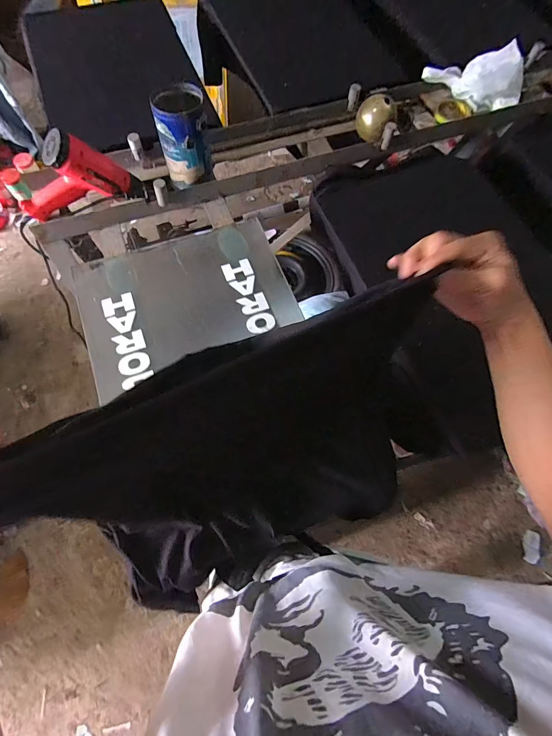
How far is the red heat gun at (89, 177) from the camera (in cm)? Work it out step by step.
Edges: (41, 148), (145, 195)
Physical span ≈ 23.0 cm
Apparent span = sqrt((145 - 41)^2 + (195 - 148)^2) = 114 px
Focal length ≈ 350 px
Depth = focal length * physical span / apparent span = 350 * 23.0 / 114 = 70.6 cm
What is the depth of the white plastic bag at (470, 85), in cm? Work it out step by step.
Edges: (422, 79), (519, 48)
Physical span ≈ 25.0 cm
Apparent span = sqrt((519 - 422)^2 + (79 - 48)^2) = 102 px
Depth = focal length * physical span / apparent span = 350 * 25.0 / 102 = 85.8 cm
